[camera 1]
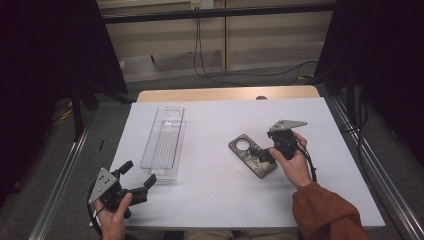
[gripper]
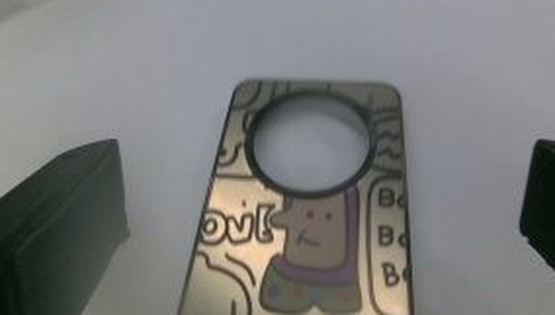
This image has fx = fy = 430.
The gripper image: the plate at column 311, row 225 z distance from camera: 0.161 m.
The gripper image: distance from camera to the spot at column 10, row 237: 0.054 m.
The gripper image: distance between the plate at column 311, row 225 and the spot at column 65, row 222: 0.108 m.
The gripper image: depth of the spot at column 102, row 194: 0.075 m.
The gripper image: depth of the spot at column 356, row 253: 0.153 m.
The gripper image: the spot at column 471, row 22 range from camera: 0.226 m.
